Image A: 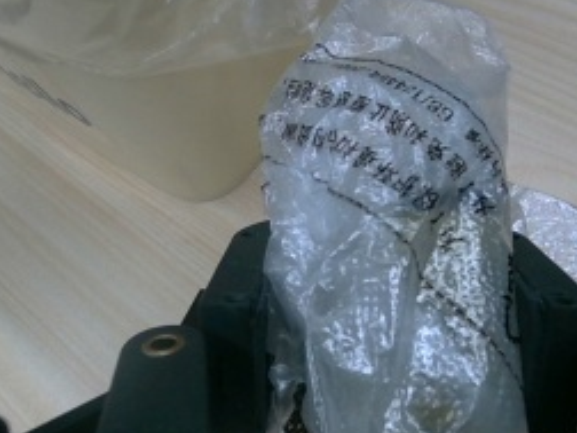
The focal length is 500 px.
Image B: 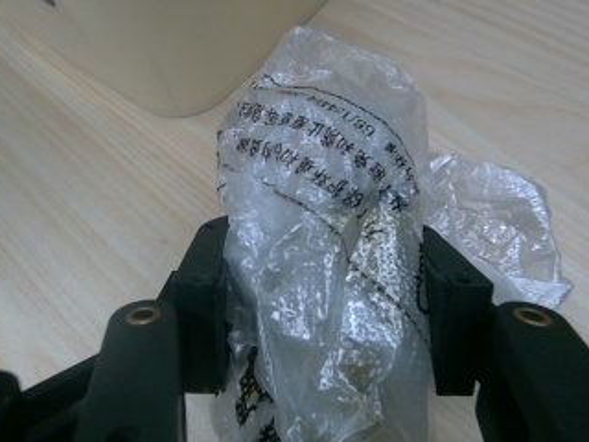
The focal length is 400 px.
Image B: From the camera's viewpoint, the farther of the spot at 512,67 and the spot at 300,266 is the spot at 512,67.
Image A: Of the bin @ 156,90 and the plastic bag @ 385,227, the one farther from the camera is the bin.
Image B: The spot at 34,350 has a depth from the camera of 13 centimetres.
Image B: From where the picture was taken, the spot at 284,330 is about 7 centimetres away.
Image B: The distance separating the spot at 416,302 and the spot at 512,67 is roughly 15 centimetres.
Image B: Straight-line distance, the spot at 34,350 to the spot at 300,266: 11 centimetres.
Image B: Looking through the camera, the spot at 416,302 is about 8 centimetres away.
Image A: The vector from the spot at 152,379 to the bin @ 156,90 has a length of 13 centimetres.
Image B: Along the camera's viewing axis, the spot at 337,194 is 8 centimetres out.
